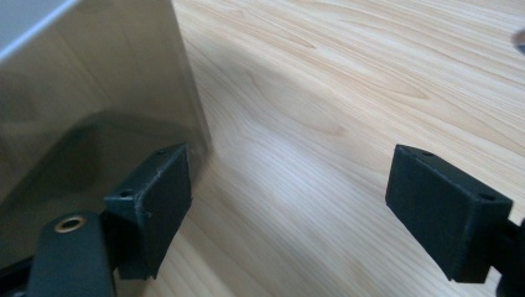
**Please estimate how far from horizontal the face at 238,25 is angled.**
0 deg

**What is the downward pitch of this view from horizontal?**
55 deg

